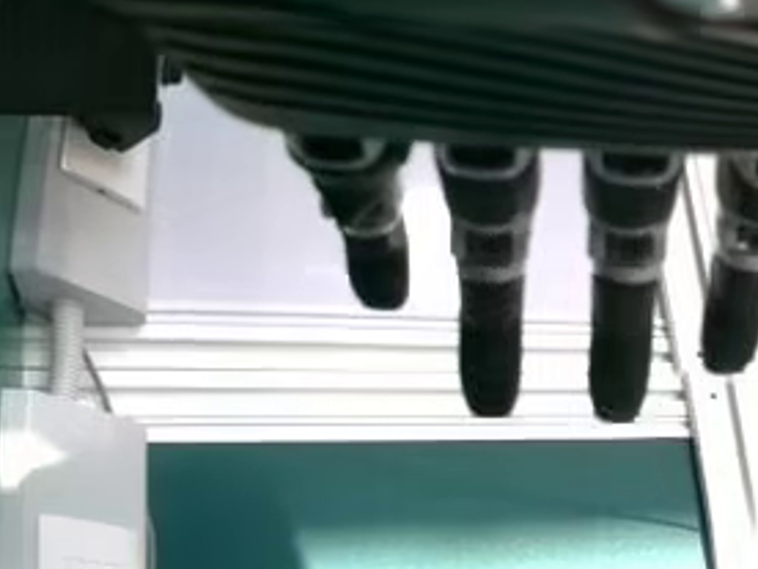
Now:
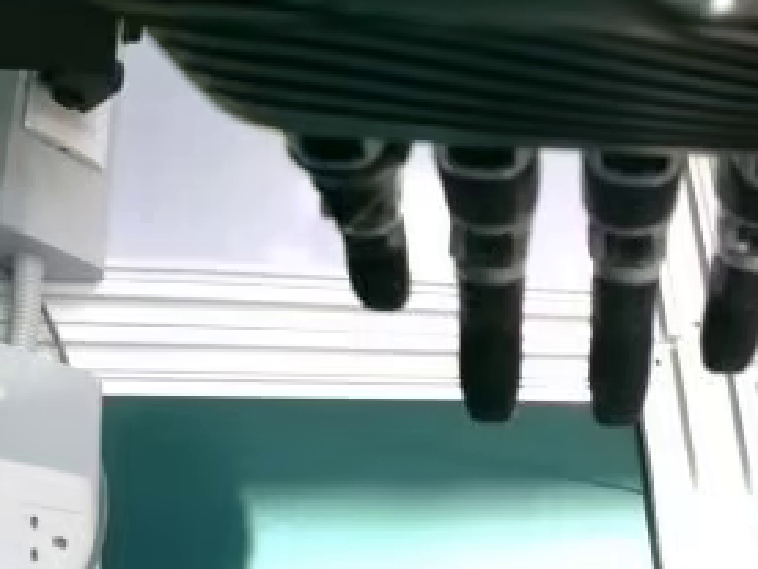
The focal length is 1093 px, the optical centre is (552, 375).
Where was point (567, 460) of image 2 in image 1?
[622, 496]
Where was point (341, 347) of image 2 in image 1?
[394, 388]
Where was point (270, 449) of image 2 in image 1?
[321, 495]
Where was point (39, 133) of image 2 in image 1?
[76, 175]
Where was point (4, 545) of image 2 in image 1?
out of view
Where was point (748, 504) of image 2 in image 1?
out of view
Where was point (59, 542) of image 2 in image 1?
out of view
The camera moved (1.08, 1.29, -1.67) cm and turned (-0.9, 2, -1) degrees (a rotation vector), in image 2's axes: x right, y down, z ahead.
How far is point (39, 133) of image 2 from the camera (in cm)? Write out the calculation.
Same point in image 1: (76, 175)
Lens distortion: too large to triangulate
Depth by eye ≈ 53.5 cm
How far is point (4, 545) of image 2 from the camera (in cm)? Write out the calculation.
Same point in image 1: out of view, so can't triangulate
Depth by eye ≈ 46.9 cm
